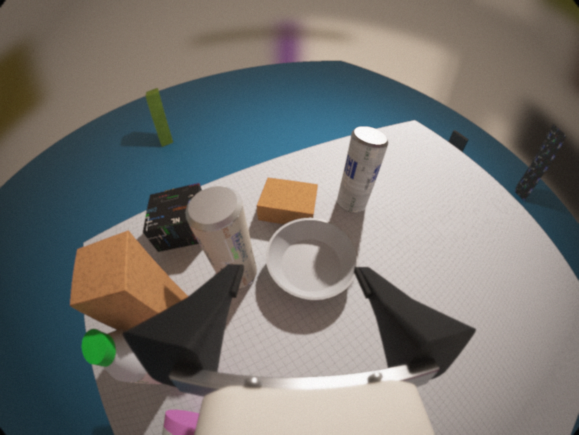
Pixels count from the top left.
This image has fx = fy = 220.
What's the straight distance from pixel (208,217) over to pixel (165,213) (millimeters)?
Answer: 153
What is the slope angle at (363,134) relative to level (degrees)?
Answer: 1
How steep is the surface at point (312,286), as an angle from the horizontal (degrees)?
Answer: 0
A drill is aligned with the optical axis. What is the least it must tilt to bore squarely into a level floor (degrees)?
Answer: 40
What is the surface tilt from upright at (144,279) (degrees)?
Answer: 0
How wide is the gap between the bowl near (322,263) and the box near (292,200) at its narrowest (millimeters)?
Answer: 5
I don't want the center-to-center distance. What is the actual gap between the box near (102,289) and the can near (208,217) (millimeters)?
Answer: 50
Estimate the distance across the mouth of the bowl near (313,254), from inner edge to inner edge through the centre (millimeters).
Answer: 112
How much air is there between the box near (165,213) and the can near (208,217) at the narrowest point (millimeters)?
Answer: 42
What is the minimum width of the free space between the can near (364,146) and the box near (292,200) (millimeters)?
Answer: 36
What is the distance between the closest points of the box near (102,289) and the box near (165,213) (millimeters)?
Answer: 80
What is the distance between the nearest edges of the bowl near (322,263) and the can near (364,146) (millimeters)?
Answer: 58
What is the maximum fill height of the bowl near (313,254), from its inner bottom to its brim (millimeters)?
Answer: 25
